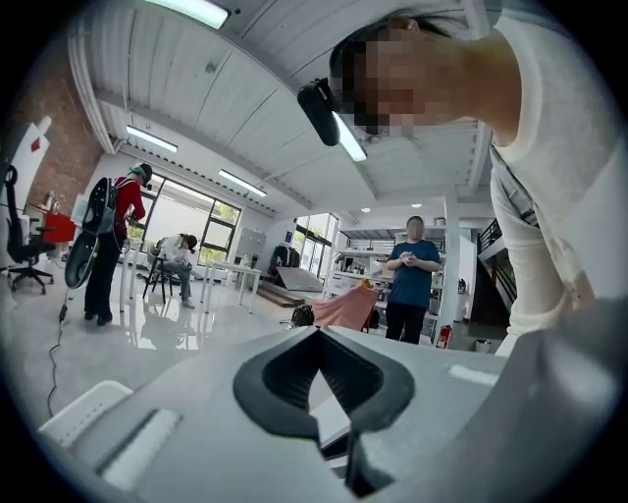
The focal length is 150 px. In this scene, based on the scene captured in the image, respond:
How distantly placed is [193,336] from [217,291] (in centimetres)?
215.5

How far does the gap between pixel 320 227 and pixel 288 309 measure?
442.8cm

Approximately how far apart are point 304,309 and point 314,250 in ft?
15.75

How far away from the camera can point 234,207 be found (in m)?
4.49

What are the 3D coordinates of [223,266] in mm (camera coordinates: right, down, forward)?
(-1346, 200, 1938)

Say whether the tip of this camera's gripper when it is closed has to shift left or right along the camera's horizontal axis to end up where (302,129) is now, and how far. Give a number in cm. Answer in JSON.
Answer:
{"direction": "left", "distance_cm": 20.4}

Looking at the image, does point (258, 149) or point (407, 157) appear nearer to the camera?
point (407, 157)

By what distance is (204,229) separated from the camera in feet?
12.78

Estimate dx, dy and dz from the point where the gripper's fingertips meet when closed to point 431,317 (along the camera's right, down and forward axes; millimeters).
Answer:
(1492, 792, 1441)

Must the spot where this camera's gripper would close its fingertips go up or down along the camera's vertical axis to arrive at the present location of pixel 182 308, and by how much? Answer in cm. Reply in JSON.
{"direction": "down", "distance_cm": 74.0}

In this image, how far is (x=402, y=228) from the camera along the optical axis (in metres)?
2.17

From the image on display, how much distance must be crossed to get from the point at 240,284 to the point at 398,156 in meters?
4.88

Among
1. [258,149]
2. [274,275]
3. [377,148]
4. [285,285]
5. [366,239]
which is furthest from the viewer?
[274,275]

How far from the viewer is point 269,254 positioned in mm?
5436

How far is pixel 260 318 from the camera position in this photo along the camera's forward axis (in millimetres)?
2256

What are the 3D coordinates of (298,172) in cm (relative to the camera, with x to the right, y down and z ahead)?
(-36.4, -169.9, 288.0)

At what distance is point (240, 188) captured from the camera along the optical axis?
3.94 metres

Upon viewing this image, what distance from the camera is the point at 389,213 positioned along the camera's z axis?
6656 millimetres

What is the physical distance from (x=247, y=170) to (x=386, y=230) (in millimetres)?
2966

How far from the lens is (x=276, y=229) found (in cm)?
557.4

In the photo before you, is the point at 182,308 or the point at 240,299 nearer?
the point at 182,308

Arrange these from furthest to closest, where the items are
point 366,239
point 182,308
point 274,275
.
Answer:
point 274,275 > point 366,239 > point 182,308

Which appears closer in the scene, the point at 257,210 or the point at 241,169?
the point at 241,169

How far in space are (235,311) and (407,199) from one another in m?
3.79

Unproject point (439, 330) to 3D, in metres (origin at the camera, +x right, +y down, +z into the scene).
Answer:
(1.592, 1.006, 1.457)

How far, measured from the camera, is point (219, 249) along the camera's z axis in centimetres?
432.1

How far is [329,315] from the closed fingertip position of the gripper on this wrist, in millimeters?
1558
